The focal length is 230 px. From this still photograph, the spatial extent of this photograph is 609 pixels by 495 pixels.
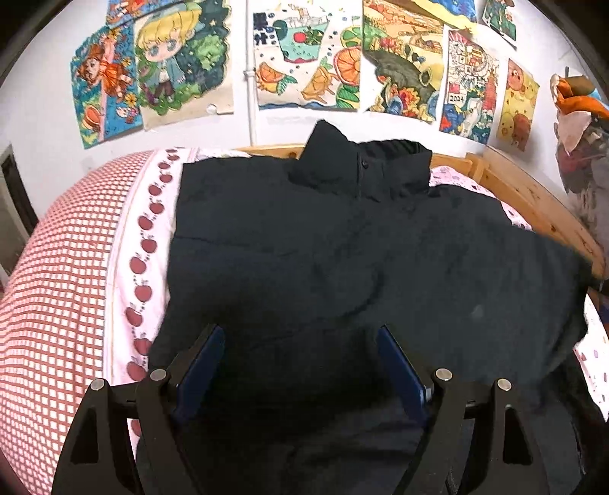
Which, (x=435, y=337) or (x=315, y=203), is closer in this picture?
(x=435, y=337)

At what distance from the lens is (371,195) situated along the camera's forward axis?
32.3 cm

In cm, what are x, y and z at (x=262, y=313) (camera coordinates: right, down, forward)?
(-3.2, 4.1, 19.3)

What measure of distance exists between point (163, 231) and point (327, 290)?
0.622 ft

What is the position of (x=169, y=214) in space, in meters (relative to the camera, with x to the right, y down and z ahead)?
(-0.154, -0.059, 0.244)

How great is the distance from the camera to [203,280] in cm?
19.9

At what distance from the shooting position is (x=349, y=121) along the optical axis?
0.533 metres

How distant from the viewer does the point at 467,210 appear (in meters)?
0.313

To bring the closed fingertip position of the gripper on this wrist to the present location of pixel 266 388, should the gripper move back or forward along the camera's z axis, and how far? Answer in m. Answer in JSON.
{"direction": "forward", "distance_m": 0.028}

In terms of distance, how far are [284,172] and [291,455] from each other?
314 mm

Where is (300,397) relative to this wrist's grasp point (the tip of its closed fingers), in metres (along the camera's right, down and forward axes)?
(0.000, 0.064, 0.025)

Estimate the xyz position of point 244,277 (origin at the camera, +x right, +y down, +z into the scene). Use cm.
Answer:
(-5.0, 1.2, 20.7)

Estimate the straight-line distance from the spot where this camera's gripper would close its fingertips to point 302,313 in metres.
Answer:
0.067

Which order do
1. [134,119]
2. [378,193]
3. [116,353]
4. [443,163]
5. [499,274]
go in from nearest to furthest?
[116,353] → [499,274] → [378,193] → [134,119] → [443,163]

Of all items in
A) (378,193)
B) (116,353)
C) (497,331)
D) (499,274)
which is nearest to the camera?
(116,353)

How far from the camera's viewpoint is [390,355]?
0.099 meters

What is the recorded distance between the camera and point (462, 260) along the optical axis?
0.246 metres

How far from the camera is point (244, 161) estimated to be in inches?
11.38

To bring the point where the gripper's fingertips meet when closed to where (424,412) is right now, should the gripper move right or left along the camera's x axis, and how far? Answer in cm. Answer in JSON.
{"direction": "right", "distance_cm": 4.3}

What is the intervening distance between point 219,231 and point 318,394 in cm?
17.4

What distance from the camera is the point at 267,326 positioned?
18.8cm

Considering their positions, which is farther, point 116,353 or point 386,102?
point 386,102

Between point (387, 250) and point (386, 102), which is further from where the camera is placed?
point (386, 102)

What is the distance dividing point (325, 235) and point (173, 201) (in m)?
0.189

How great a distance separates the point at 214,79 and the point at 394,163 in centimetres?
45.7

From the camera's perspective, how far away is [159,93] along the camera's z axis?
38.9cm

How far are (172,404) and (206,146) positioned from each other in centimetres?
62.6
